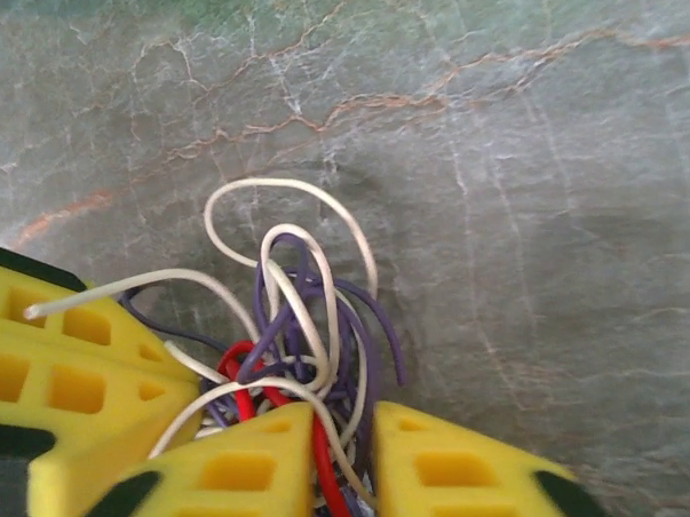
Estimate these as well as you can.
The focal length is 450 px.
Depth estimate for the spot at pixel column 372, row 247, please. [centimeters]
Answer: Somewhere near 10.4 centimeters.
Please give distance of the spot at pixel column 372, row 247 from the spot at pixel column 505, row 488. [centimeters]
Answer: About 5.7 centimeters apart.
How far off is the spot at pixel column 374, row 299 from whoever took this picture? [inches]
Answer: Approximately 4.0 inches.
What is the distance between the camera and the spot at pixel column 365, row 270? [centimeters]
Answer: Roughly 10.4 centimeters from the viewpoint.
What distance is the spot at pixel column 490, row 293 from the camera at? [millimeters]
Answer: Close to 92 millimeters.
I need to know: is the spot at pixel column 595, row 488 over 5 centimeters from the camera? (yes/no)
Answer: yes
